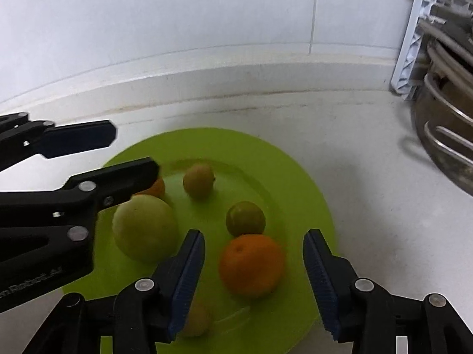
Query: Starting at the small green fruit at (245, 218) in the picture, which direction, left or right, leads horizontally to the large pale green fruit at (145, 232)?
Result: Left
Query: To slide the large pale green fruit at (145, 232) toward the centre of the photo, which side of it should you push on, left or right?
Result: Left
